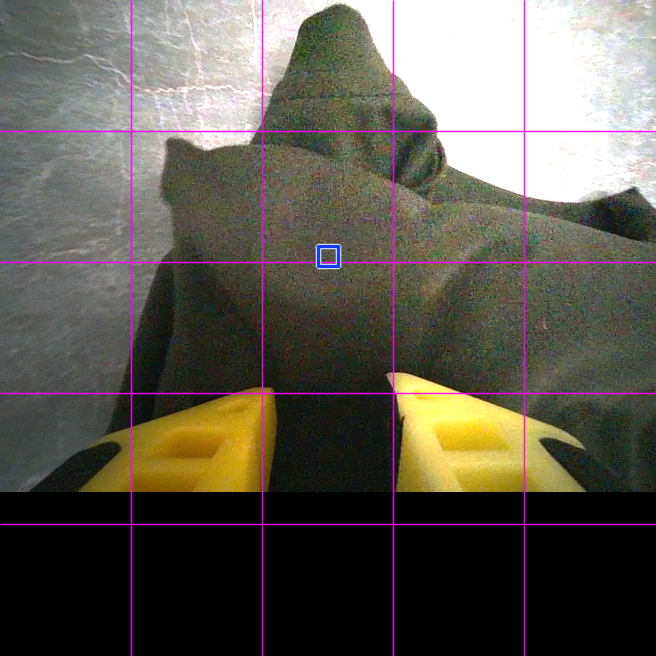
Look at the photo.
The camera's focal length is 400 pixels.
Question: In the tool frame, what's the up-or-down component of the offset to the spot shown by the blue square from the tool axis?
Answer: A correction of 3.1 cm up.

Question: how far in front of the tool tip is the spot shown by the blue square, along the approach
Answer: It's 1.1 cm.

